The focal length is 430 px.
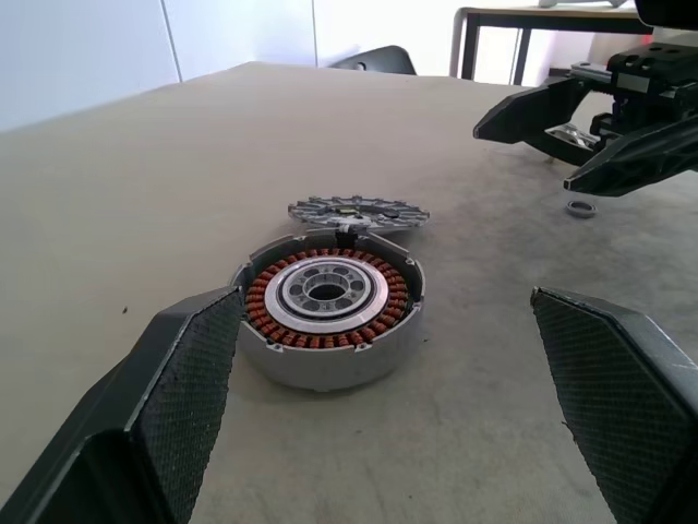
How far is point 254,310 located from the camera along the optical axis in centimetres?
18.2

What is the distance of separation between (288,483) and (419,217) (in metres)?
0.166

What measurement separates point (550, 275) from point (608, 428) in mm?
170

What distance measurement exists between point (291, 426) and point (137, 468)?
0.097 metres

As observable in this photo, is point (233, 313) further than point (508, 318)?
No

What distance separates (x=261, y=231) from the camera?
0.880ft

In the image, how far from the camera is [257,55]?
2.814 feet

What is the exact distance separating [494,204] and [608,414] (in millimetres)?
241

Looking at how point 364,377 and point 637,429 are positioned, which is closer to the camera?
point 637,429

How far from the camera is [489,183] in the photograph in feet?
1.061

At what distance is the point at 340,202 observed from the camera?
0.273 m

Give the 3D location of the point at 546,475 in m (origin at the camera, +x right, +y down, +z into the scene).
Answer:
(0.065, 0.068, 0.137)

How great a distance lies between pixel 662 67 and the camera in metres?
0.204

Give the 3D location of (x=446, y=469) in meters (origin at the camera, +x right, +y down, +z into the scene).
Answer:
(0.032, 0.067, 0.139)

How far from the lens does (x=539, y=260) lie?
240mm

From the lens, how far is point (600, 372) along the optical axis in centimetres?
7.5

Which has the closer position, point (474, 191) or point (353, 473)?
point (353, 473)

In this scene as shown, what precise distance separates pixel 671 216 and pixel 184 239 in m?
0.315

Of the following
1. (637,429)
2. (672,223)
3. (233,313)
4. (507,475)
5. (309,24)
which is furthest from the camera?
(309,24)

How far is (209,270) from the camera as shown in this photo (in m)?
0.235

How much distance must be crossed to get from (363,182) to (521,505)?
0.793 ft

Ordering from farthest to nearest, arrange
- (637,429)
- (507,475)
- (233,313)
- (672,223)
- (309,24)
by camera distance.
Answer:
(309,24) > (672,223) > (507,475) > (233,313) > (637,429)

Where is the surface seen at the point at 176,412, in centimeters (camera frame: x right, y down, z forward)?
(-2.7, 2.3, 6.7)
